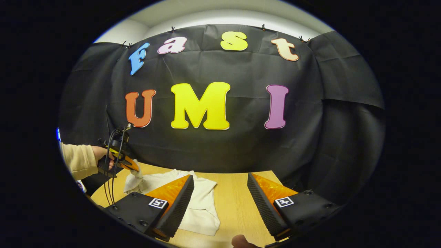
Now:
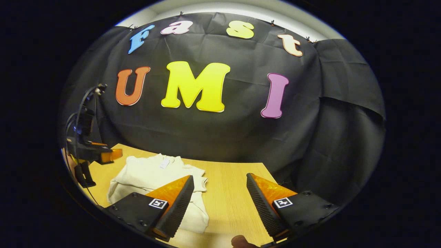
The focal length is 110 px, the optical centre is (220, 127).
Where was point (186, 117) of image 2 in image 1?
[195, 136]
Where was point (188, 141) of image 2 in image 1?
[200, 157]
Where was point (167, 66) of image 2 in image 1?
[171, 89]
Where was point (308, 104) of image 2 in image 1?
[311, 109]
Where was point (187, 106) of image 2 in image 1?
[195, 126]
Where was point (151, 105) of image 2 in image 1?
[162, 126]
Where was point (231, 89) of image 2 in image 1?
[233, 106]
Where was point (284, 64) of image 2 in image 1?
[282, 72]
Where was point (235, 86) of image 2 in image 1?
[237, 103]
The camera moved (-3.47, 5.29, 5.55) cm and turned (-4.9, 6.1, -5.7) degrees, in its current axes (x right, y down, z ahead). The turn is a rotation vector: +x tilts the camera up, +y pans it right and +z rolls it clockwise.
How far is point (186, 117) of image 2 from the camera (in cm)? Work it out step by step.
In image 1: (195, 136)
Lens distortion: small
With the camera's turn undone = (195, 136) rotated by (4.9, -6.1, 5.7) degrees = (182, 124)
Disparity in y = 124 − 117 = 7 px, too small to triangulate
Depth ≈ 64.7 cm
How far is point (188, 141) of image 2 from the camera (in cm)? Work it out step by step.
In image 1: (200, 157)
Lens distortion: too large to triangulate
Depth ≈ 69.3 cm
